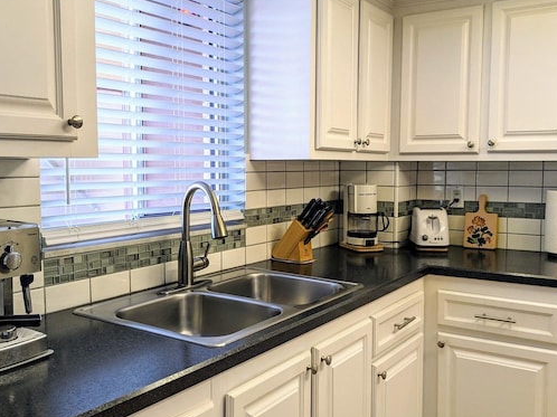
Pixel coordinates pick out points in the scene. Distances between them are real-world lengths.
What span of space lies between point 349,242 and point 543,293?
92 centimetres

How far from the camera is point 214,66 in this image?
223 centimetres

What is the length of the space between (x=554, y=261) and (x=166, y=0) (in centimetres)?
196

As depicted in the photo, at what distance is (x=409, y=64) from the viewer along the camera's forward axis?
8.96ft

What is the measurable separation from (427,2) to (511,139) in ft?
2.49

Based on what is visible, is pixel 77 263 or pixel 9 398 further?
pixel 77 263

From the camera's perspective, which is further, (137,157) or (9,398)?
(137,157)

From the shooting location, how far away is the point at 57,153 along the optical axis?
1259 millimetres

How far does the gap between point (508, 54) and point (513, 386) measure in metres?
1.42

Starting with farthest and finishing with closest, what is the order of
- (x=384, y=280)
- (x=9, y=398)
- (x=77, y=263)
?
(x=384, y=280) > (x=77, y=263) > (x=9, y=398)

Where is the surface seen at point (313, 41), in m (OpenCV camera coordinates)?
(0.14, -0.65, 2.21)

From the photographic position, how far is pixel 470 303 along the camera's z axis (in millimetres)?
2329

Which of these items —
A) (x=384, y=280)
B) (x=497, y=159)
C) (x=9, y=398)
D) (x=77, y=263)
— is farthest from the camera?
(x=497, y=159)

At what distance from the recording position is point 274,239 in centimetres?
256

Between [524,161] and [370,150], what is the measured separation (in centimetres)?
75

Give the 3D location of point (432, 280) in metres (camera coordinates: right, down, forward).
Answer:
(0.66, 0.31, 2.42)

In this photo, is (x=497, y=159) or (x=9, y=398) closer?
(x=9, y=398)

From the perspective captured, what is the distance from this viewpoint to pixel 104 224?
1.83m

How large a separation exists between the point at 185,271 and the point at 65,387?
2.76 feet

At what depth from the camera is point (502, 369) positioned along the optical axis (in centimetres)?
227

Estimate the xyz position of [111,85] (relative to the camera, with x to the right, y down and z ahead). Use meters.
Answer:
(-0.54, -0.39, 1.82)

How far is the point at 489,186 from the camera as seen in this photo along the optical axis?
2870 mm

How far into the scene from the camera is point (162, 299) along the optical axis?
5.99ft
